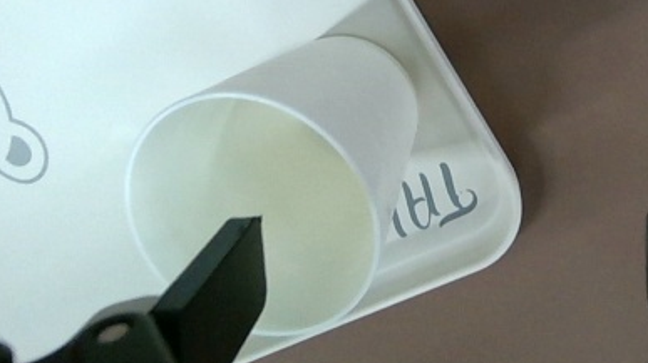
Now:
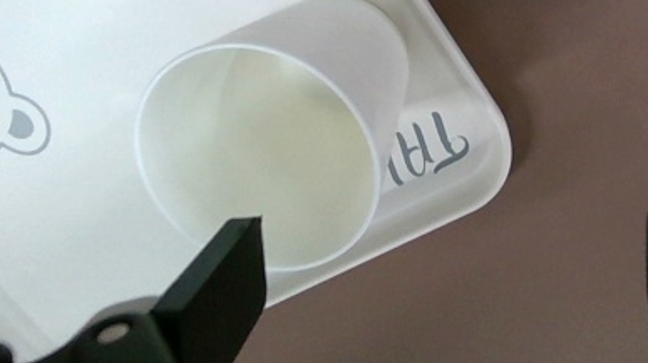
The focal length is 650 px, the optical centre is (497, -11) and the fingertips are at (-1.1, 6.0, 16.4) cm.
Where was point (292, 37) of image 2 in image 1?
[295, 86]
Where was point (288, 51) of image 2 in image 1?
[290, 102]
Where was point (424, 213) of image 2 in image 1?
[429, 268]
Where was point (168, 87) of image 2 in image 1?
[162, 134]
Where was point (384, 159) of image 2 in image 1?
[386, 221]
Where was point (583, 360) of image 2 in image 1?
out of view
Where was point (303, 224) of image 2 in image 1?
[301, 283]
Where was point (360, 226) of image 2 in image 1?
[359, 292]
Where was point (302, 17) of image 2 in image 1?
[308, 62]
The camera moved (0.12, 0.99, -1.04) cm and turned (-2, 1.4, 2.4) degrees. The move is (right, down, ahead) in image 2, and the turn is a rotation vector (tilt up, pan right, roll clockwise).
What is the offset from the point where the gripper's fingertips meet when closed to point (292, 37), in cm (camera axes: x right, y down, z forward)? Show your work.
Match in image 1: (295, 86)
Lens distortion: small
With the camera's turn undone = (295, 86) rotated by (2, -1.4, -2.4) degrees = (282, 72)
Disparity in y = 72 - 37 = 35 px
Pixels from centre = 72 - (-11) = 83 px
Depth = (focal length * move down - pixels from centre * move ahead) / disparity = (650 * 0.99 - 83 * (-1.04)) / 35 = (643.5 - (-86.32)) / 35 = 729.82 / 35 = 20.9 cm
Right of the camera = (x - centre x) * depth / focal length = (292 - 497) * 20.9 / 650 = -6.6 cm
Down from the camera = (y - centre y) * depth / focal length = (37 - (-11)) * 20.9 / 650 = 1.5 cm
Offset = (right, down, depth) - fingertips = (-6.6, 1.5, 20.9) - (-1.1, 6.0, 16.4) = (-5.5, -4.5, 4.5) cm
Between the fingers? no
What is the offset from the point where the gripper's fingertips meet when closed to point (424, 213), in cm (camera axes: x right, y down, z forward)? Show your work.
Match in image 1: (429, 268)
Lens distortion: small
With the camera's turn undone = (429, 268) rotated by (2, -1.4, -2.4) degrees = (425, 245)
Disparity in y = 245 - 213 = 32 px
Pixels from centre = 245 - (-11) = 256 px
Depth = (focal length * move down - pixels from centre * move ahead) / disparity = (650 * 0.99 - 256 * (-1.04)) / 32 = (643.5 - (-266.24)) / 32 = 909.74 / 32 = 28.4 cm
Right of the camera = (x - centre x) * depth / focal length = (424 - 497) * 28.4 / 650 = -3.2 cm
Down from the camera = (y - centre y) * depth / focal length = (213 - (-11)) * 28.4 / 650 = 9.8 cm
Offset = (right, down, depth) - fingertips = (-3.2, 9.8, 28.4) - (-1.1, 6.0, 16.4) = (-2.1, 3.8, 12.0) cm
Between the fingers? no
